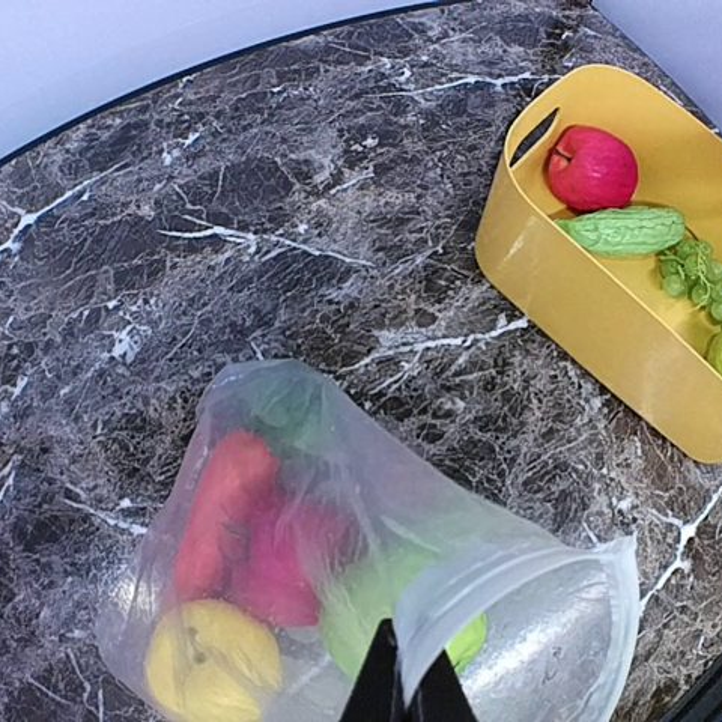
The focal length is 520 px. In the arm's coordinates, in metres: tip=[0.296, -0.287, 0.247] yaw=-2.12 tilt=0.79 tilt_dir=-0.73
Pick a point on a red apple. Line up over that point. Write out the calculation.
Red apple: pixel (593, 169)
Spot straight below the gripper: (339, 576)
Error right in the image ≈ 0.190 m
Error up in the image ≈ 0.295 m
Image right, in the arm's axes = (cos(yaw), sin(yaw)) = (cos(-2.12), sin(-2.12)) = (-0.522, -0.853)
Image up, in the arm's axes = (-sin(yaw), cos(yaw)) = (0.853, -0.522)
Move = error right * image right + error up * image up = 0.190 * (-0.522, -0.853) + 0.295 * (0.853, -0.522) = (0.152, -0.316) m
New position = tip + move = (0.296, -0.287) + (0.152, -0.316) = (0.448, -0.603) m
Length of the move = sqrt(0.152^2 + (-0.316)^2) = 0.351 m
Lined up already (within 0.02 m)? 0.351 >= 0.02, so no
